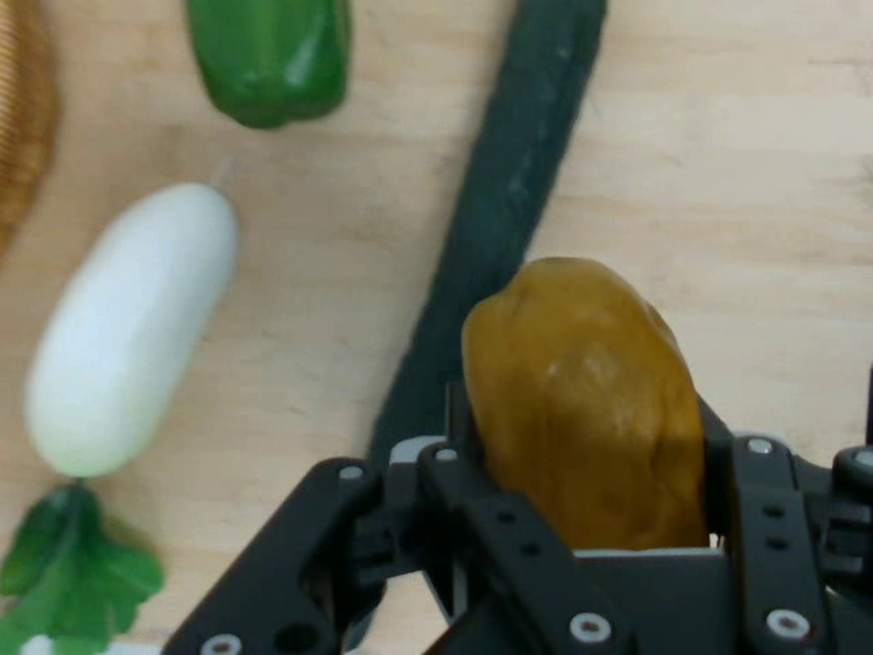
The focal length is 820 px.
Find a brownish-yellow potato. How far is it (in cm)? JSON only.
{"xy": [580, 385], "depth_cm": 15.4}
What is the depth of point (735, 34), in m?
0.356
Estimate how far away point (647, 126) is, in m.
0.358
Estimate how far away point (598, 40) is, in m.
0.349
